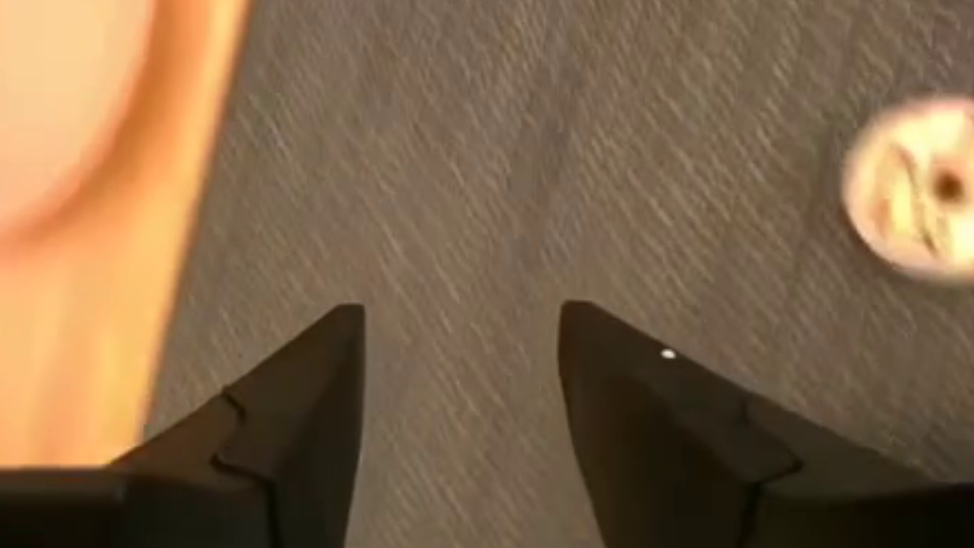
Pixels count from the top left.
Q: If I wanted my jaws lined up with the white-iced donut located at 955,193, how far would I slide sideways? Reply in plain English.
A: Lining my fingers up with the white-iced donut located at 955,193 takes a sideways move of 14cm right.
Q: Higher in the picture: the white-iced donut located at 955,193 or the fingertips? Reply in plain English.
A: The white-iced donut located at 955,193 is higher in the picture.
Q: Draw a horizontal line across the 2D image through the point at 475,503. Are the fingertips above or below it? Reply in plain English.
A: The fingertips appear above the point at 475,503 in the 2D image.
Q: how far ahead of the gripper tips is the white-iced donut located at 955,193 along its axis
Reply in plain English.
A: Looking down the gripper's axis, the fingertips are behind the white-iced donut located at 955,193 by 9cm.
